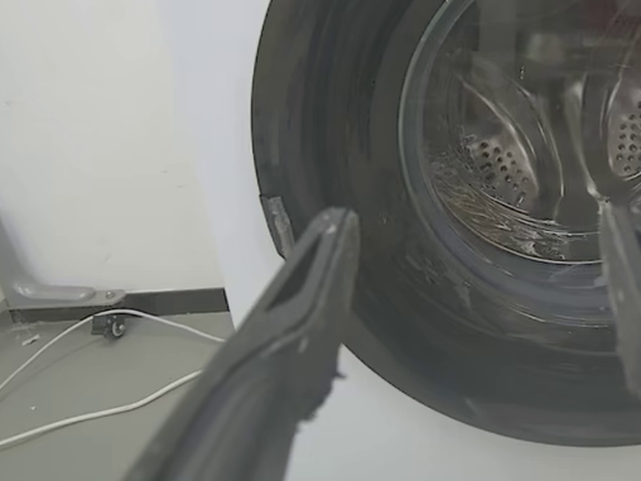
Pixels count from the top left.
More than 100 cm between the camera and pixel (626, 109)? no
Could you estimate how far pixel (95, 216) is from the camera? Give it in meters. roughly 1.276 m
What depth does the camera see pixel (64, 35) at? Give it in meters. roughly 1.128 m
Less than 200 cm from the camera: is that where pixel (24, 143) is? yes
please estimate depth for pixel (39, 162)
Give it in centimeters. roughly 124.9 cm
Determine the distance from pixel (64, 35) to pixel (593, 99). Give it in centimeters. roughly 94.6 cm
